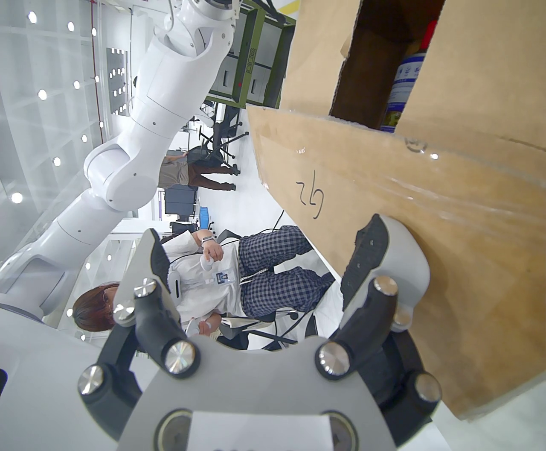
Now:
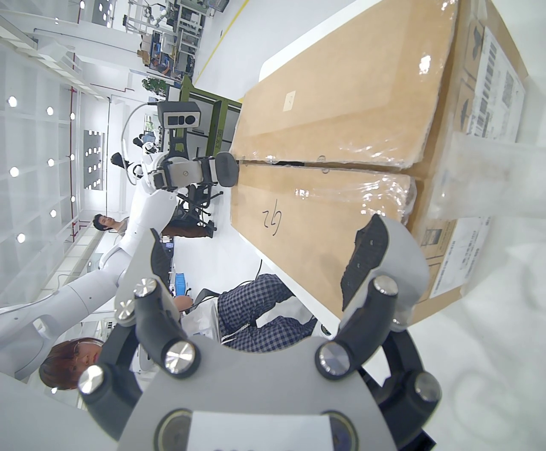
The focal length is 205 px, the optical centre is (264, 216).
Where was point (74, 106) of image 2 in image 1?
[94, 20]
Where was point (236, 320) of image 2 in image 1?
[256, 265]
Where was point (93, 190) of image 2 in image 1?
[120, 116]
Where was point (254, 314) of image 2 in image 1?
[274, 262]
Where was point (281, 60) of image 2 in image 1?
out of view
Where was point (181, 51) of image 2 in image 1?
out of view
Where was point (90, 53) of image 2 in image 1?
out of view
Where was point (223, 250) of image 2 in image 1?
[246, 190]
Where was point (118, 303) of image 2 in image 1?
on the gripper
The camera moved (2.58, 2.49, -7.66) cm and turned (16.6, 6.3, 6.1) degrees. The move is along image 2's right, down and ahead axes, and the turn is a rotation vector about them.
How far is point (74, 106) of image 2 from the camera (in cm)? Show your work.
In image 1: (94, 20)
Lens distortion: too large to triangulate
Estimated depth ≈ 502.5 cm
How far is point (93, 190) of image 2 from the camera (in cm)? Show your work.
In image 1: (120, 116)
Lens distortion: small
Corrected for the turn = (120, 116) rotated by (-16.6, -6.3, -6.1) degrees = (91, 193)
Disparity in y = 193 - 190 = 3 px, too small to triangulate
Estimated depth ≈ 558.6 cm
